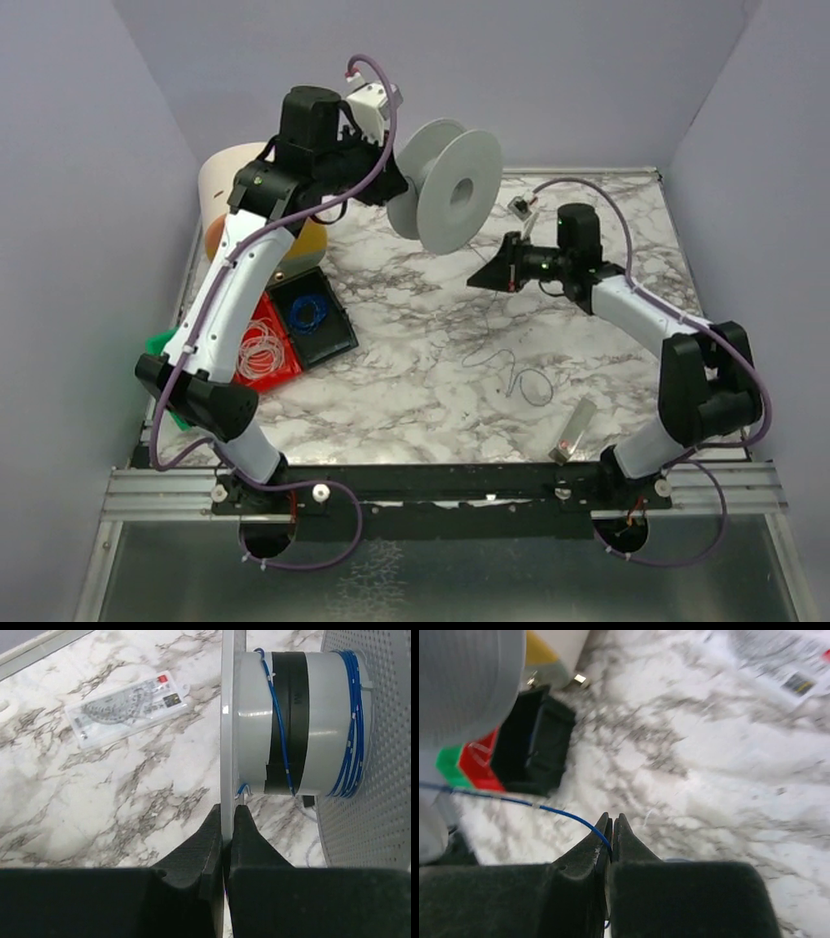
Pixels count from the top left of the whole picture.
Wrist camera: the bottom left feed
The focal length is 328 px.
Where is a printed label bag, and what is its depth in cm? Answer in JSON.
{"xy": [123, 710], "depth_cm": 51.8}
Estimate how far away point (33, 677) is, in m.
0.502
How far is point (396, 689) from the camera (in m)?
0.128
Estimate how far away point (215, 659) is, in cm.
57.9
